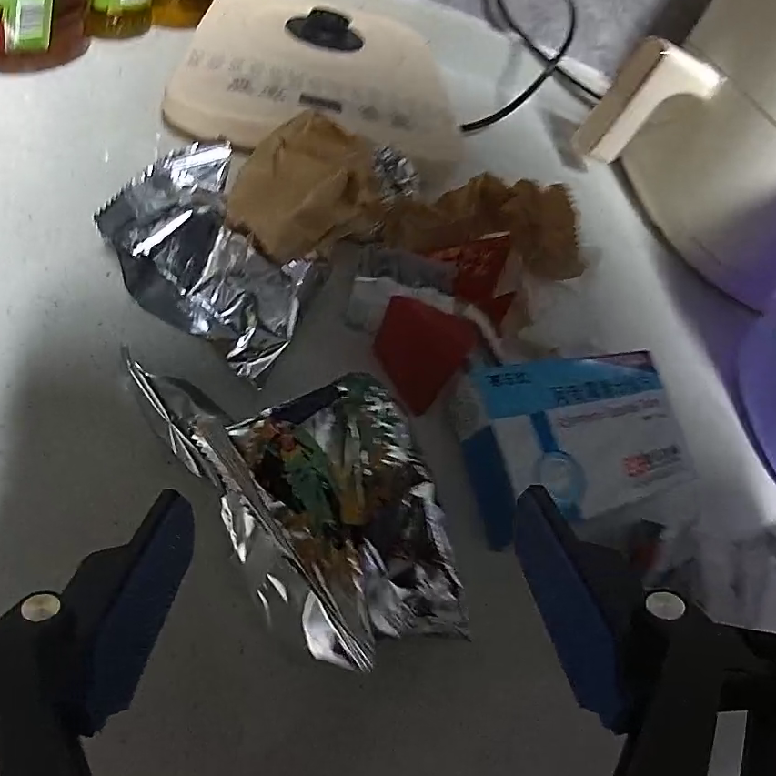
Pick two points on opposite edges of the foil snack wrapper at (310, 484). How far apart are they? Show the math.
Real size ≈ 5.9 cm
Opposite edges: (228, 532), (409, 427)
Size in pixels = sqrt((409 - 228)^2 + (532 - 427)^2) = 209 px
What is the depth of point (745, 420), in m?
0.29
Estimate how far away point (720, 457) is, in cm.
26.0
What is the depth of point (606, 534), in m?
0.20
